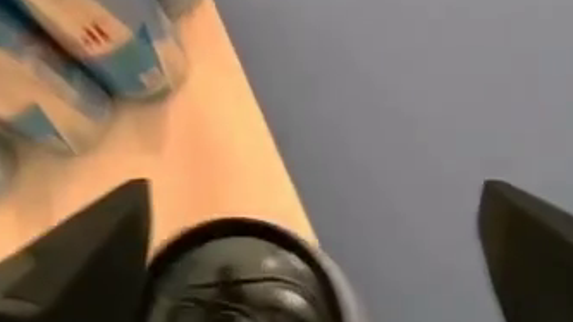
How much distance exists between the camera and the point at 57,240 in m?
0.076

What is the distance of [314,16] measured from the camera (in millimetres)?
370

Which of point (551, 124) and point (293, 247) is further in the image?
point (551, 124)

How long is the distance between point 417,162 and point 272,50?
119 millimetres

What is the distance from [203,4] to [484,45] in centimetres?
17.7

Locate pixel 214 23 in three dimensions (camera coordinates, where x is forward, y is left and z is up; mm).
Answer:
(336, 45, 85)

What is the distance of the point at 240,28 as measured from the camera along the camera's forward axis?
0.376 metres

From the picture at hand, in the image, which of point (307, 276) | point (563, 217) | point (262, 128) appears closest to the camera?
point (563, 217)

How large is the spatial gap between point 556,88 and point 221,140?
0.199 m

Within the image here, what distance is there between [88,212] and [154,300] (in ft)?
0.184

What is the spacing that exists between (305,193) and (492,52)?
14.5cm

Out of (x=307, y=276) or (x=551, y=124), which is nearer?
(x=307, y=276)

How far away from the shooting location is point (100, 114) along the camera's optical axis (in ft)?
1.022

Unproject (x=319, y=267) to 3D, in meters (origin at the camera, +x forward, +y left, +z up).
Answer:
(0.133, -0.008, -0.025)

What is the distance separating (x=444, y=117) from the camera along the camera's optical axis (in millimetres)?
335

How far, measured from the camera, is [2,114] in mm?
265

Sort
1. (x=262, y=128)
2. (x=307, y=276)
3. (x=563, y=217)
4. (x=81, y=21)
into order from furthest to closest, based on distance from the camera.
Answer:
(x=262, y=128) > (x=81, y=21) > (x=307, y=276) > (x=563, y=217)

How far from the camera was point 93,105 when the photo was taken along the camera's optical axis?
0.997 ft

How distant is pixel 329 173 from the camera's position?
1.104 ft

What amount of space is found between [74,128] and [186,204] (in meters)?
0.075

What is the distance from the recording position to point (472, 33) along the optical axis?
1.139 feet

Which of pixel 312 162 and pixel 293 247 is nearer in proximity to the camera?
pixel 293 247

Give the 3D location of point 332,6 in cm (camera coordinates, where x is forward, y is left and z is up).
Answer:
(36.9, -3.1, 10.5)
